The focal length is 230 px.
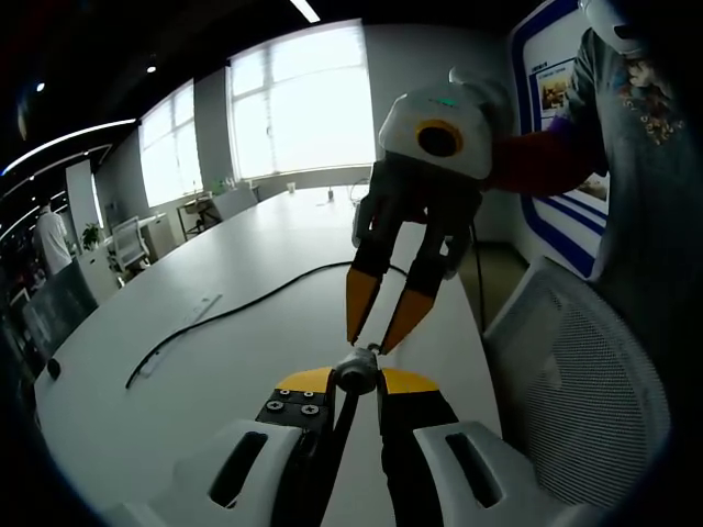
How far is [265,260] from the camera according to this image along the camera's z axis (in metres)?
0.682

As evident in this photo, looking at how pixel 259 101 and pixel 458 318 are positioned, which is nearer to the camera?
pixel 458 318

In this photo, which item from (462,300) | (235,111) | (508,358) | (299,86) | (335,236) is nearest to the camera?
(508,358)

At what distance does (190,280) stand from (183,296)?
10.2 cm

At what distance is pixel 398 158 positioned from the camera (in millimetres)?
143

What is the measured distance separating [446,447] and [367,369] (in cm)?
6.2

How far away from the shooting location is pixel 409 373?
0.324 ft

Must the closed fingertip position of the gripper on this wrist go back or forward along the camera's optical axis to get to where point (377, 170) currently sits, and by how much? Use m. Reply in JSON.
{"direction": "forward", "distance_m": 0.043}

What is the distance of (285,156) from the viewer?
2463 mm

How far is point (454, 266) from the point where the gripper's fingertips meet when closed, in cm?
9.0

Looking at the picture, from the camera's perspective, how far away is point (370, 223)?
0.161 metres

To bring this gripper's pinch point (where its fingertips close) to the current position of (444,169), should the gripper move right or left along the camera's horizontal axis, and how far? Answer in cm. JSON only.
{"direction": "right", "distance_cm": 5.4}

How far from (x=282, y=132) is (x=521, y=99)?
8.592ft

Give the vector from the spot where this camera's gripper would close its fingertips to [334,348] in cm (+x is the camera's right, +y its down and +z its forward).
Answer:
(-3.7, 7.4, 24.0)

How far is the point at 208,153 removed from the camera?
2.642 m

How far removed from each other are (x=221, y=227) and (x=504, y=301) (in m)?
2.008

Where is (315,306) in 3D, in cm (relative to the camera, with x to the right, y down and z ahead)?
(-8.0, 8.3, 45.8)

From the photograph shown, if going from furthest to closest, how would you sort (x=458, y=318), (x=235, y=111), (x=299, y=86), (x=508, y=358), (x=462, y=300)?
1. (x=235, y=111)
2. (x=299, y=86)
3. (x=462, y=300)
4. (x=458, y=318)
5. (x=508, y=358)

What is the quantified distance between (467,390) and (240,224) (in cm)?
122.6

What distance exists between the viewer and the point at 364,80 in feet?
6.102

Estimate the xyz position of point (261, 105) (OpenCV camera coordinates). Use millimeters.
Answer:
(-1151, -1967, 2204)

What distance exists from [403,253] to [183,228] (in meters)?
3.335

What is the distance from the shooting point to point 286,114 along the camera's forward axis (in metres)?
2.211

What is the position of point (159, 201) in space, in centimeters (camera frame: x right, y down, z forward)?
(-387.8, -127.3, 327.1)

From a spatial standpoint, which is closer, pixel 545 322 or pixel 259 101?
pixel 545 322

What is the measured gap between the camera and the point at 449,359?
0.307 meters

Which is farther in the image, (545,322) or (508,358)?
(508,358)
